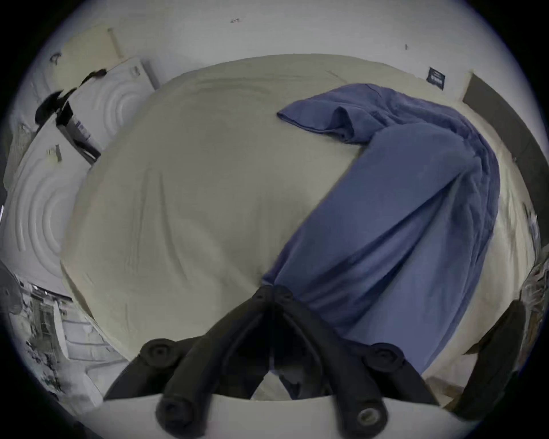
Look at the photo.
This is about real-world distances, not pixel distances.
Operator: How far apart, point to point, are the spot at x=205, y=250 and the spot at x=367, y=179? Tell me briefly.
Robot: Just about 15.1 centimetres.
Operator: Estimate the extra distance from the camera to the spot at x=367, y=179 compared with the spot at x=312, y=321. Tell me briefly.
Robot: The spot at x=367, y=179 sits 6.0 centimetres further back.
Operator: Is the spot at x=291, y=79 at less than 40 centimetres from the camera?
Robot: Yes.
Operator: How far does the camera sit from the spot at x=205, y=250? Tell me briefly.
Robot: Its depth is about 12.3 centimetres.
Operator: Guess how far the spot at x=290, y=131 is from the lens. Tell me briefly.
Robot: Roughly 16.2 centimetres.
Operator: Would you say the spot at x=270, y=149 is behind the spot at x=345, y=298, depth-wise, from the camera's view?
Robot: Yes.
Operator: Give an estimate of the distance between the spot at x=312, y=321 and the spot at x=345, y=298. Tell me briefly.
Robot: Looks like 4.9 centimetres.
